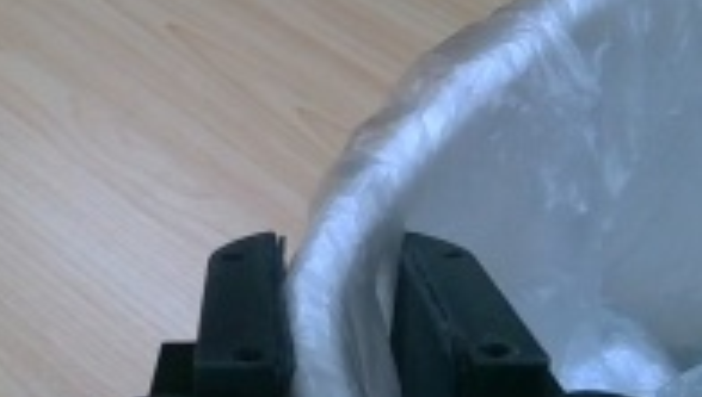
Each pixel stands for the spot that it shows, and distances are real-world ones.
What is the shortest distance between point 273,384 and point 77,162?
0.236 metres

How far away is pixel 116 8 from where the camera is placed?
34.9 cm

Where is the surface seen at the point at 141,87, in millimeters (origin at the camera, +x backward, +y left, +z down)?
(-320, 88, -46)

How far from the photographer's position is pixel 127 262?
0.265 metres

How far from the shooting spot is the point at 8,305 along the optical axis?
245mm

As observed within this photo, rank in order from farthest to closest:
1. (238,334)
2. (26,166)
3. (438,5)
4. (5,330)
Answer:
1. (438,5)
2. (26,166)
3. (5,330)
4. (238,334)

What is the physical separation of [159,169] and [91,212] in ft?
0.106

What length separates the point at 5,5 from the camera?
338mm

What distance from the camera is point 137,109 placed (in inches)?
12.29

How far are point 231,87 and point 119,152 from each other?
0.059 metres

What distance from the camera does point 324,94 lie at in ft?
1.106

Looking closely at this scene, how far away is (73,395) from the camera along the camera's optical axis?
230 millimetres

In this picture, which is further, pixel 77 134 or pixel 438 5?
pixel 438 5

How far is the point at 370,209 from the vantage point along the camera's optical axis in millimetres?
116

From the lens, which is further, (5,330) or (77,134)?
(77,134)

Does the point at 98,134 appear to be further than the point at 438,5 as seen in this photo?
No

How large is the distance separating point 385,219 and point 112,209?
18.5cm

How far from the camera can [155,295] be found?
259mm

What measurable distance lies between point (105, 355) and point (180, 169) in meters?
0.084

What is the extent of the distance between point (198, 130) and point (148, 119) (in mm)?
21

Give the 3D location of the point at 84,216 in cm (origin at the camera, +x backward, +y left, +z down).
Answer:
(-27.4, 9.7, 0.6)

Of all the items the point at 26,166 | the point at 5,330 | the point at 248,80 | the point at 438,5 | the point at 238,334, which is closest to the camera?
the point at 238,334

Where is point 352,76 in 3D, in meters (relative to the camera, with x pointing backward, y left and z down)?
(-0.348, 0.000, -0.053)
